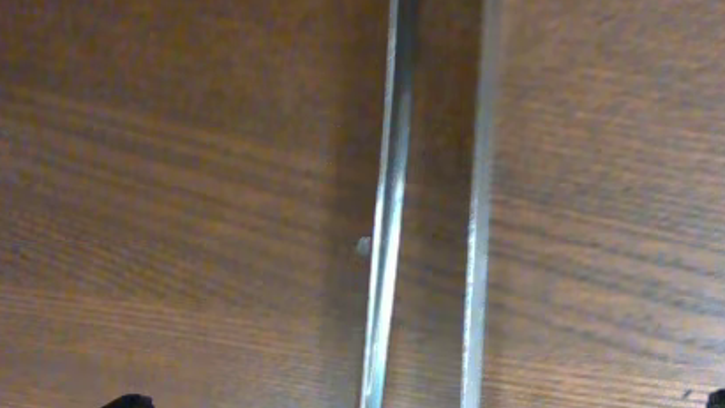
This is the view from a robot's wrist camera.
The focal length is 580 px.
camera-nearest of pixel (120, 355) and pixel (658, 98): pixel (658, 98)
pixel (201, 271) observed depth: 18.7 centimetres
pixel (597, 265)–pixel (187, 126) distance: 12.3 centimetres
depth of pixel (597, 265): 15.1 centimetres
